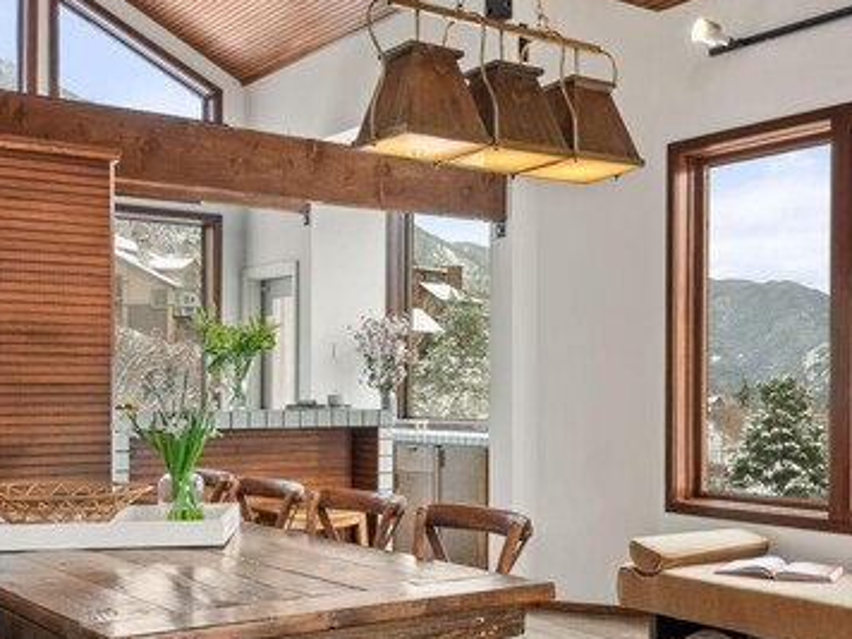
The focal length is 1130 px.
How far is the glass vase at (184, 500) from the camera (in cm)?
334.0
